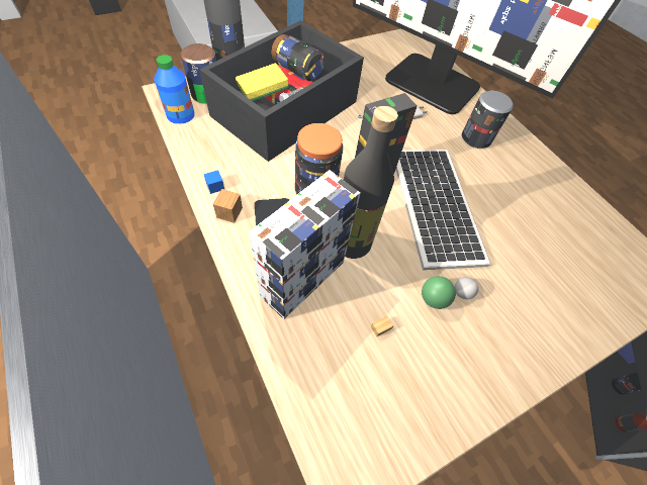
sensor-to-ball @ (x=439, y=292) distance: 0.622m.
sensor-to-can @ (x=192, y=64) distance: 0.814m.
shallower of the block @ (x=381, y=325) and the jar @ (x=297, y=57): The block.
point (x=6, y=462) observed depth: 1.153m.
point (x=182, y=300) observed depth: 1.471m.
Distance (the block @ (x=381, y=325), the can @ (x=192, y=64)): 0.675m.
